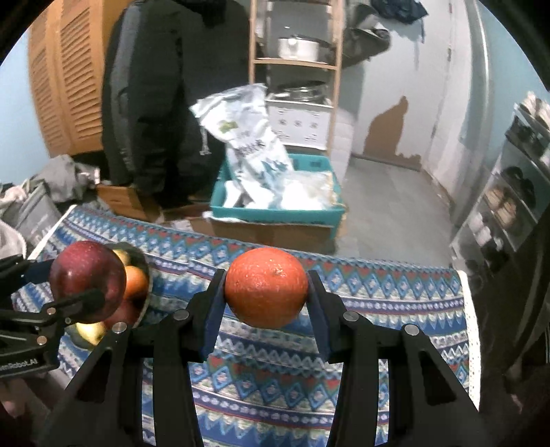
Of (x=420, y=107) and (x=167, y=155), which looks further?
(x=420, y=107)

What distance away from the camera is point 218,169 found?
0.671m

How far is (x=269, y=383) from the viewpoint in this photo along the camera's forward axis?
24.9 cm

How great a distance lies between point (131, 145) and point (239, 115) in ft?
1.141

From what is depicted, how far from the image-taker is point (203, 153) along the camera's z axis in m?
0.541

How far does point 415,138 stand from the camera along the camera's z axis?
4.229 ft

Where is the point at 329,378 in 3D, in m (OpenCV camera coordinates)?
(0.098, 0.241, 0.252)

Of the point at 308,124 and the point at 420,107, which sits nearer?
the point at 308,124

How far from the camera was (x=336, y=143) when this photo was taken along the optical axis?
1.029m

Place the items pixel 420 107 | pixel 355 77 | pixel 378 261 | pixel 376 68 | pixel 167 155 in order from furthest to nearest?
pixel 420 107, pixel 376 68, pixel 355 77, pixel 167 155, pixel 378 261

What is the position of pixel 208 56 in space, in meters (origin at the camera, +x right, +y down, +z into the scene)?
(-0.172, -0.492, 0.472)

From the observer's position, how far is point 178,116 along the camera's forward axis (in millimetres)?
545

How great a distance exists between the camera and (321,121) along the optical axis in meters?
0.644

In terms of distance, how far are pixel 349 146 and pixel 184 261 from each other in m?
1.005

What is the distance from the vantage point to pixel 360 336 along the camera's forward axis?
0.063m

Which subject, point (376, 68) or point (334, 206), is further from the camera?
point (376, 68)

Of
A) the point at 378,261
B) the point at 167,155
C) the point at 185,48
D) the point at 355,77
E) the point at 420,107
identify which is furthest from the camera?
the point at 420,107

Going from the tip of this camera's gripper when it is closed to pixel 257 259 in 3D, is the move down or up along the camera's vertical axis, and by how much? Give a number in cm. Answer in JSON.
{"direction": "up", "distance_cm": 1.8}

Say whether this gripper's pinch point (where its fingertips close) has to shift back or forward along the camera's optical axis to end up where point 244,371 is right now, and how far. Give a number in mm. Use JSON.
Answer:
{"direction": "forward", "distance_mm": 130}

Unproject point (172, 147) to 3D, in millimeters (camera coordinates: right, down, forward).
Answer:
(-304, -245, 616)

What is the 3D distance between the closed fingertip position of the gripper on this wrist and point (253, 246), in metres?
0.277

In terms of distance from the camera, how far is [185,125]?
0.589m

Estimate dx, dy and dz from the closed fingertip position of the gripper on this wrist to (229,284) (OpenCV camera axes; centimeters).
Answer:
(-2.0, -0.5, -2.5)

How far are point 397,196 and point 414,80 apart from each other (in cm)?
89.2

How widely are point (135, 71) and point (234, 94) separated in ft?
1.013

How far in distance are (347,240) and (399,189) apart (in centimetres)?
69.5

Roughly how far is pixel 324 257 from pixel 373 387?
1.169 ft
